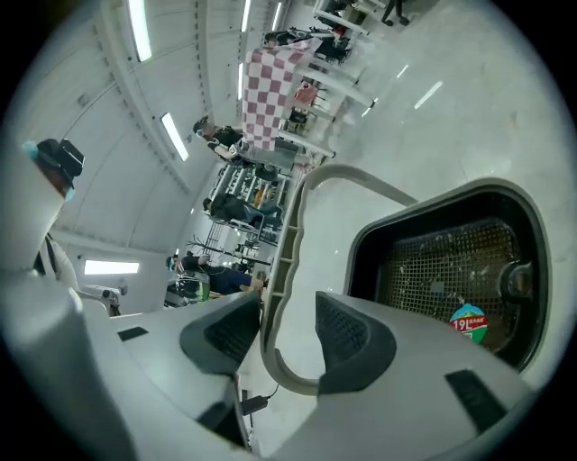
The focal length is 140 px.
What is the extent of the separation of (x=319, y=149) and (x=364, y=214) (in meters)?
0.711

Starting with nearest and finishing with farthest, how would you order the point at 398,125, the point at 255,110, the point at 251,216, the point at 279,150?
1. the point at 398,125
2. the point at 255,110
3. the point at 279,150
4. the point at 251,216

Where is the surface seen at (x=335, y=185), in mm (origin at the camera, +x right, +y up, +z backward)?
(320, 301, -874)

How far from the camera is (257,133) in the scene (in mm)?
901

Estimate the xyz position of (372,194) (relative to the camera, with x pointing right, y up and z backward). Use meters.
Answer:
(0.348, 0.147, -0.504)

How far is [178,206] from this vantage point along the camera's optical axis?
9.734 feet

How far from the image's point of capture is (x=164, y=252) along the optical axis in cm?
272.6

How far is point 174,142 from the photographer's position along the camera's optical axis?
71.00 inches

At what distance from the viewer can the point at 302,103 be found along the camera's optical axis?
113.6 cm

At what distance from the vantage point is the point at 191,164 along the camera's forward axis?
2.888 metres

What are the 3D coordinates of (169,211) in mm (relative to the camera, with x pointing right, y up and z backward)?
(-2895, 441, -2665)

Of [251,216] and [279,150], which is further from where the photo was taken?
[251,216]

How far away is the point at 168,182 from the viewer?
7.858 feet

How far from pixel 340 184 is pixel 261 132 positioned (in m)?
0.693

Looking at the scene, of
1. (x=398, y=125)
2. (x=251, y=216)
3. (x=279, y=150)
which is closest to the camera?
(x=398, y=125)

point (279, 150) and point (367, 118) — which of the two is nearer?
point (367, 118)

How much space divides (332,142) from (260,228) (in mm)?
1541

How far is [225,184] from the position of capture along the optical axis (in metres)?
3.436

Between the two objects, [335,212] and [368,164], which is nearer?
[368,164]

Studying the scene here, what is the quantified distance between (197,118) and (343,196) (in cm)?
393.6

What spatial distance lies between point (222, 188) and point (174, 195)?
123.6cm

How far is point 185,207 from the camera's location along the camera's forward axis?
3271 mm

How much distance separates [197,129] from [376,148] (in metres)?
1.702
